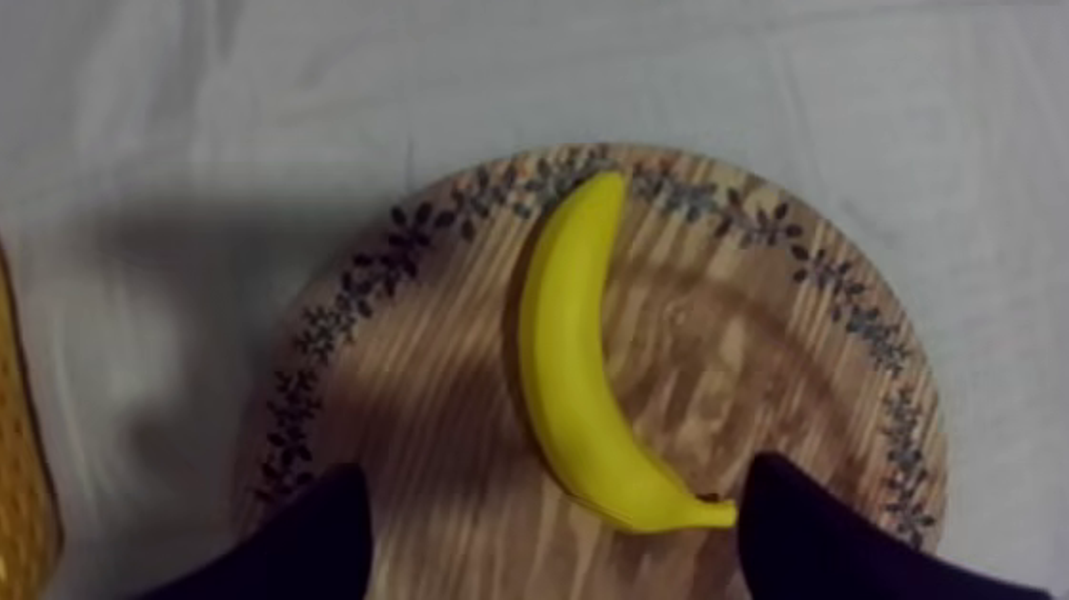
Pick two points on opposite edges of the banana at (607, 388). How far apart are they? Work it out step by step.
Real size ≈ 14.6 cm
Endpoints: (550, 220), (656, 532)
Size in pixels = √((656 - 550)² + (532 - 220)²) = 330 px
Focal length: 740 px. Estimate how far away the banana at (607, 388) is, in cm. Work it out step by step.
Distance from the camera = focal length × real size / size in pixels = 740 × 14.6 / 330 = 32.7 cm
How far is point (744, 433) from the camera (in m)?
0.33
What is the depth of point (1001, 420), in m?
0.34
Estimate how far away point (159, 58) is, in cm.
33.0
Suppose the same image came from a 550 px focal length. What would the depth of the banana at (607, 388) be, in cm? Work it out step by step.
Distance from the camera = focal length × real size / size in pixels = 550 × 14.6 / 330 = 24.3 cm
